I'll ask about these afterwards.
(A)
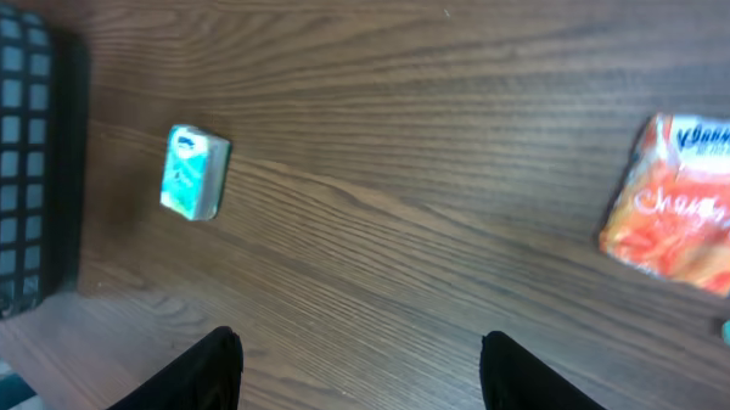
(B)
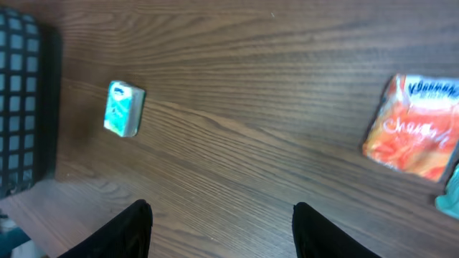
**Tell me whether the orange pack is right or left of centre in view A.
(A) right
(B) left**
A

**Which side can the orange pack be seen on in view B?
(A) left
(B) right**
B

